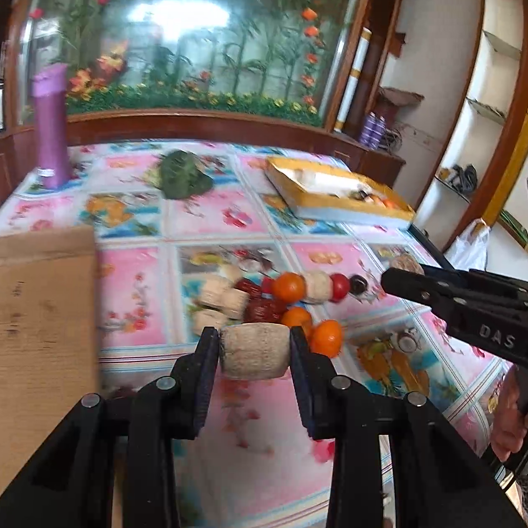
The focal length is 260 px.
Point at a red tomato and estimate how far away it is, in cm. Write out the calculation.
Position in the image: (341, 283)
Edges: (339, 273), (340, 300)
Size in the image = √((340 - 339)² + (300 - 273)²) = 27 px
True size ≈ 3.0 cm
Depth = focal length · true size / size in the image = 260 · 3.0 / 27 = 28.9 cm
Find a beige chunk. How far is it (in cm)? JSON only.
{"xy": [253, 349], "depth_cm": 10.8}
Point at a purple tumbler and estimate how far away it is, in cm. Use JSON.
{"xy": [53, 140], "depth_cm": 29.3}
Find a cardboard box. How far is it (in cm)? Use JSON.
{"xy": [318, 206], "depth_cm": 38.5}
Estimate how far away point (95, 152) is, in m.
0.446
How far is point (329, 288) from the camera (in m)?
0.257
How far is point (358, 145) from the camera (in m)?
1.340
